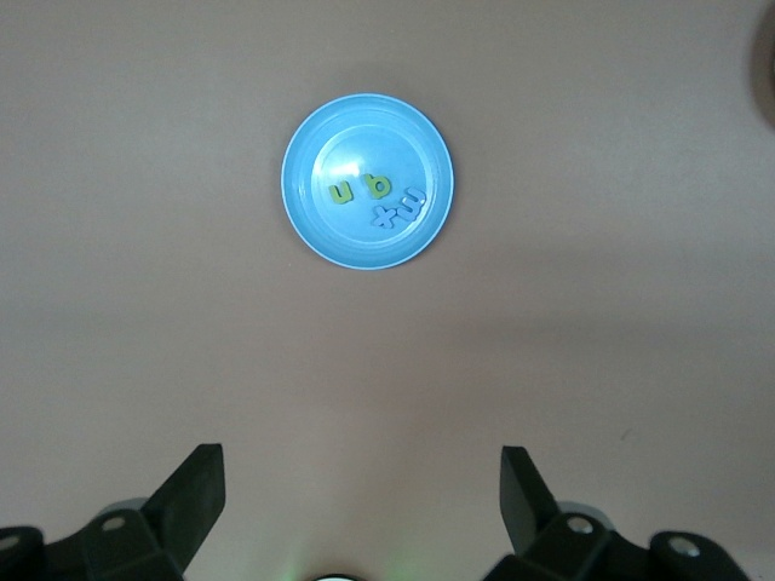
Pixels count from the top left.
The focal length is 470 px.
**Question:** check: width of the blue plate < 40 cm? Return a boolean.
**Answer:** true

